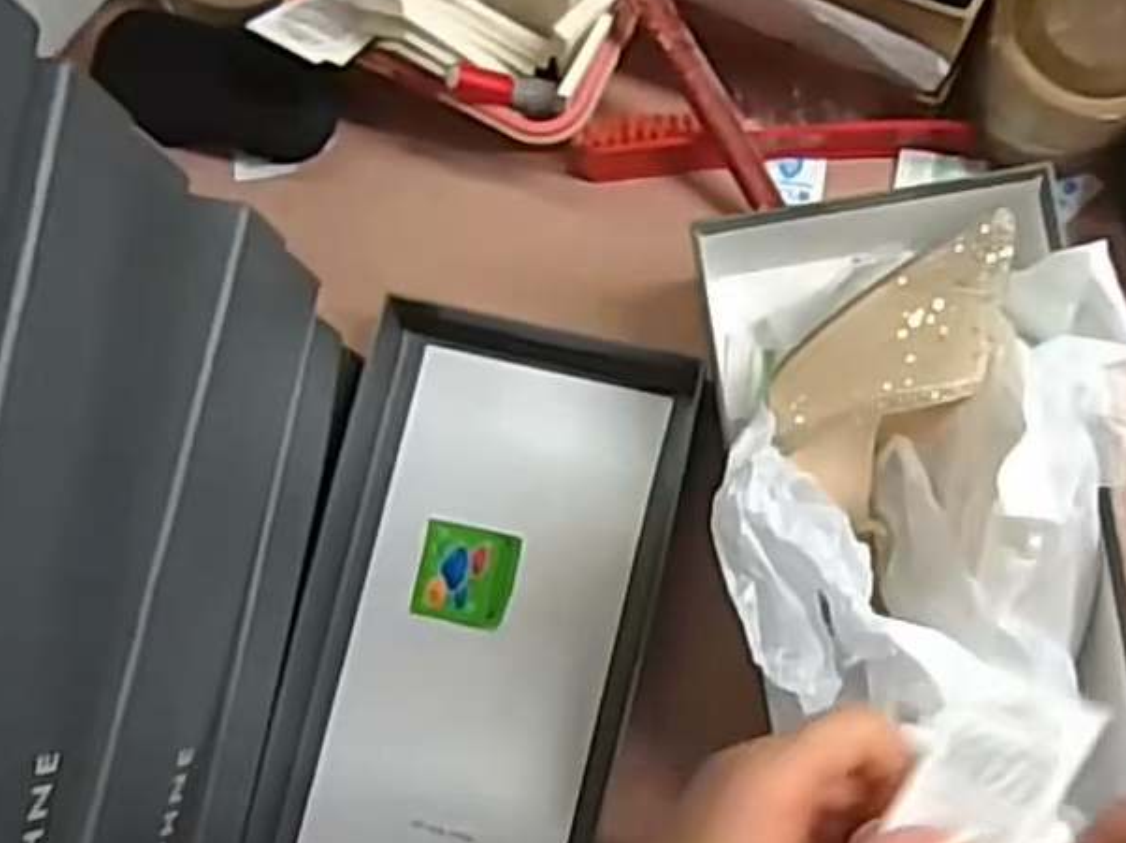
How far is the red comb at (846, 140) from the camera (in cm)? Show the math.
Edges: (567, 155), (967, 122)
Physical size: about 20.1 cm
Size in the image = sqrt((967 - 567)^2 + (155 - 122)^2) = 401 px
Focal length: about 1250 px
Depth = focal length * physical size / size in the image = 1250 * 20.1 / 401 = 62.7 cm
